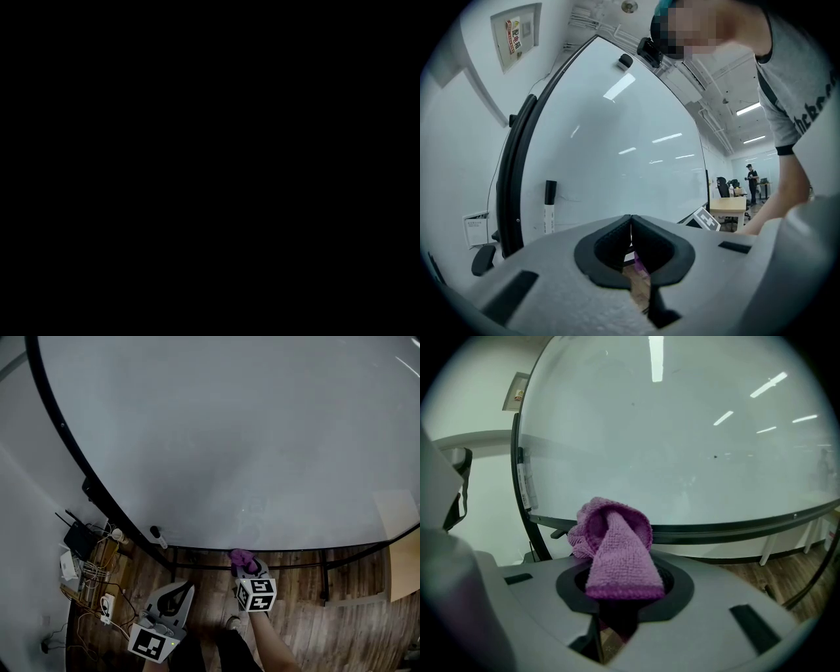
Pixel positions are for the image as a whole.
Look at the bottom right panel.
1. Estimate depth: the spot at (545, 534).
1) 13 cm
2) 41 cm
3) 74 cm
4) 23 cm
3
